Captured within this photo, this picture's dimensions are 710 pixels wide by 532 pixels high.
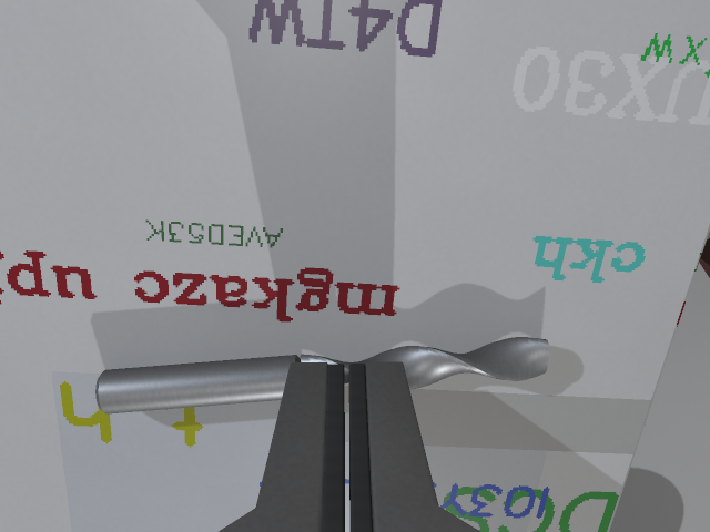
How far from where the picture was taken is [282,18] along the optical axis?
9.2 centimetres

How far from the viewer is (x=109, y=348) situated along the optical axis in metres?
0.113

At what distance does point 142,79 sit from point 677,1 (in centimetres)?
7.4

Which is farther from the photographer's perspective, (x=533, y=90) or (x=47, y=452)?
(x=47, y=452)

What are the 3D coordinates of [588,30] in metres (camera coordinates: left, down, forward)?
(-0.032, -0.033, 0.094)

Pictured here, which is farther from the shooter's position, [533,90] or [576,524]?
[576,524]

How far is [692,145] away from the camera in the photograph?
0.334ft

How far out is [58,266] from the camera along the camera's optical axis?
10.6 cm

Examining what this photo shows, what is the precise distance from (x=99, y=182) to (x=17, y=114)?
0.014 m

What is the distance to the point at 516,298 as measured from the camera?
112 mm

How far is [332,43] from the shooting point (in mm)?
94

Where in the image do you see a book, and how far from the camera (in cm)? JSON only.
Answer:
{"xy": [342, 237], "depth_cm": 10.6}

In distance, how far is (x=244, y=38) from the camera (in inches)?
3.65

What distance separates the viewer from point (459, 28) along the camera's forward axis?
93 millimetres

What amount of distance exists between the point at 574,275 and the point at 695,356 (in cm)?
6.6

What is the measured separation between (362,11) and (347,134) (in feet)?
0.056

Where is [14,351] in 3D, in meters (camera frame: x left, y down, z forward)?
(0.056, 0.014, 0.113)
